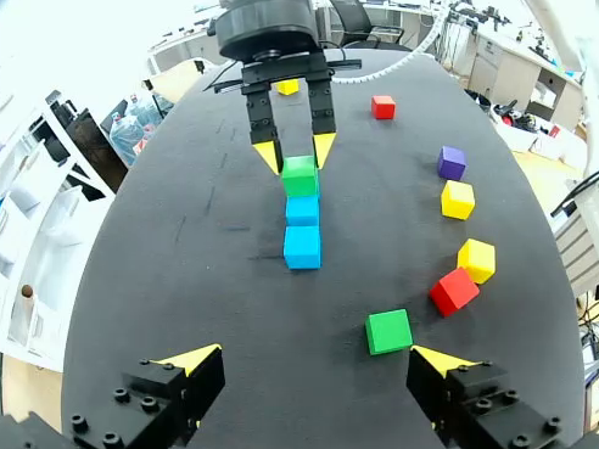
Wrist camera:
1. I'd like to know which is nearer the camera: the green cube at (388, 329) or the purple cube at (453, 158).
green cube
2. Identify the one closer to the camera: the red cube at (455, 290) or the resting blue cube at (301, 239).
red cube
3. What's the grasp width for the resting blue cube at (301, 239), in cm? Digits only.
3.2
